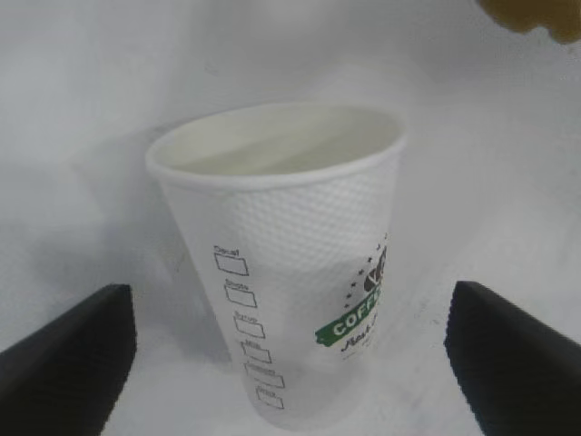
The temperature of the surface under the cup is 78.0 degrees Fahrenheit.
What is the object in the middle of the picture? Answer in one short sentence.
It is a white paper coffee cup.
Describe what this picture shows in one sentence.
A white paper coffee cup with printed checkboxes and a green label stands on a pale surface, with dark blurry gripper fingers at the lower left and right and part of a brownish object at the top right.
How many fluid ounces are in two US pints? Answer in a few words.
32 fluid ounces
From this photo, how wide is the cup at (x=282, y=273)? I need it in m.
0.070 metres
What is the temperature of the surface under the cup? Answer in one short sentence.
The surface's temperature is 78.0 degrees Fahrenheit.
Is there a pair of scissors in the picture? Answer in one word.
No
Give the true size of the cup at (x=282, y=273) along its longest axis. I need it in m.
0.107 metres
